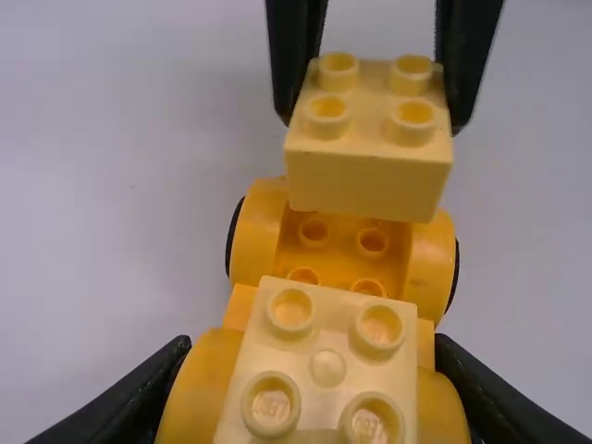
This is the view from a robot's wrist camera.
Prompt: alignment move for the held yellow block at [365, 181]?
(1) 1.2 cm to the right, then 4.8 cm down
(2) 1.2 cm to the right, then 4.8 cm up
Response: 2

Prompt: fingers -> the black wheels at [455, 281]: lateral, vertical, depth?
(1) 4.0 cm to the right, then 1.7 cm up, then 1.0 cm forward
(2) 4.0 cm to the left, then 1.7 cm up, then 1.0 cm forward
Response: 1

Prompt: fingertips—the seated yellow block at [326, 363] distance?
(1) 3.3 cm
(2) 11.1 cm
(3) 6.1 cm
(4) 1.8 cm
Response: 1

